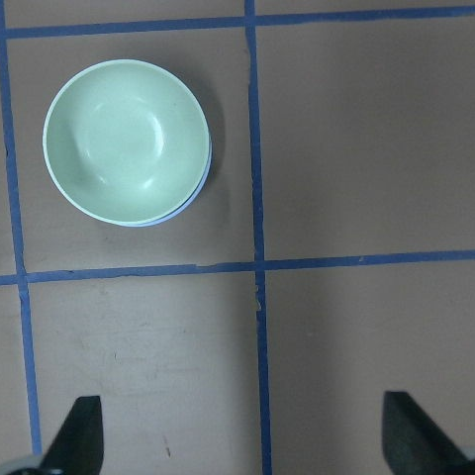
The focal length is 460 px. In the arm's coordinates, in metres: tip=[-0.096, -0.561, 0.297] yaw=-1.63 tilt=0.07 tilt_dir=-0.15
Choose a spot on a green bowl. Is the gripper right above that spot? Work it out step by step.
Green bowl: pixel (127, 147)
Going straight down, the gripper lands at: (216, 283)
Offset right in the image ≈ -0.083 m
Offset up in the image ≈ 0.135 m
Image right, in the arm's axes = (cos(yaw), sin(yaw)) = (cos(-1.63), sin(-1.63)) = (-0.059, -0.998)
Image up, in the arm's axes = (-sin(yaw), cos(yaw)) = (0.998, -0.059)
Move = offset right · image right + offset up · image up = -0.083 · (-0.059, -0.998) + 0.135 · (0.998, -0.059) = (0.140, 0.075) m
Target = tip + move = (-0.096, -0.561) + (0.140, 0.075) = (0.044, -0.486) m
Distance to move = √(0.140² + 0.075²) = 0.159 m
Lined up (within 0.02 m)? 0.159 ≥ 0.02, so no
